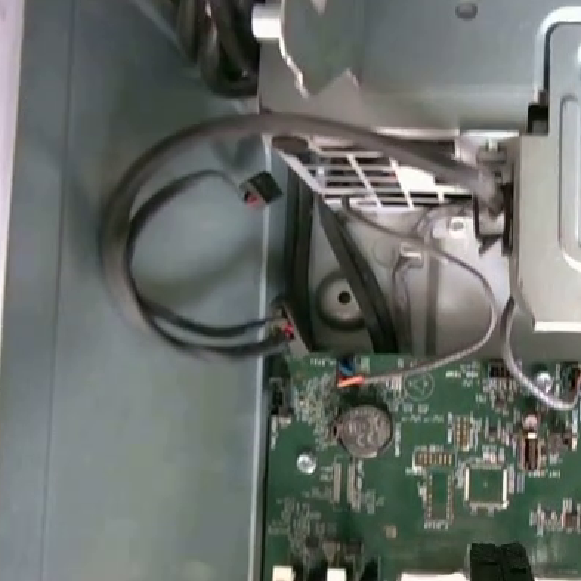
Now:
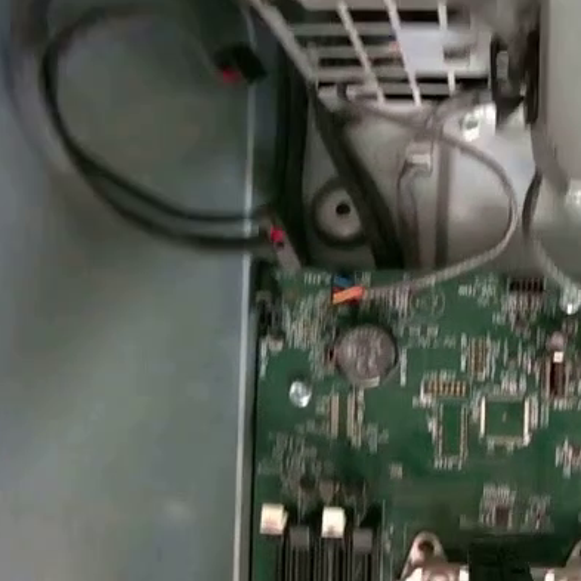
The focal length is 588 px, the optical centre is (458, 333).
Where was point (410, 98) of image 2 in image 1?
[404, 204]
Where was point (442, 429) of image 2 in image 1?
[431, 494]
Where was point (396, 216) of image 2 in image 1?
[391, 303]
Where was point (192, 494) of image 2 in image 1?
[216, 559]
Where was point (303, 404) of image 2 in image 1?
[309, 472]
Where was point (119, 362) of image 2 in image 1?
[165, 460]
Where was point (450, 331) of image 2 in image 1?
[438, 410]
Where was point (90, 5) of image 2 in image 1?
[156, 187]
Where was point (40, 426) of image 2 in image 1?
[112, 525]
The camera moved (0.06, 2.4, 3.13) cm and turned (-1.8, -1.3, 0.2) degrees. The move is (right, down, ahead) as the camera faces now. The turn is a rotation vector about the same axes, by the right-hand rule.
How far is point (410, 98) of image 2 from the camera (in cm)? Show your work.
Match in image 1: (404, 204)
Lens distortion: small
With the camera's turn undone = (404, 204) rotated by (1.8, 1.3, -0.2) degrees = (417, 185)
Parallax in y = 185 - 98 = 87 px
Pixels from centre = 185 - 333 = -148 px
Depth = (focal length * move down - pixels from centre * move ahead) / parallax = (588 * 2.4 - (-148) * 3.13) / 87 = (1411.2 - (-463.24)) / 87 = 1874.44 / 87 = 21.5 cm
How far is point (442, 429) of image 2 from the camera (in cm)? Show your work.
Match in image 1: (431, 494)
Lens distortion: small
With the camera's turn undone = (431, 494) rotated by (1.8, 1.3, -0.2) degrees = (445, 474)
Parallax in y = 474 - 429 = 45 px
Pixels from centre = 474 - 333 = 141 px
Depth = (focal length * move down - pixels from centre * move ahead) / parallax = (588 * 2.4 - 141 * 3.13) / 45 = (1411.2 - 441.33) / 45 = 969.87 / 45 = 21.6 cm
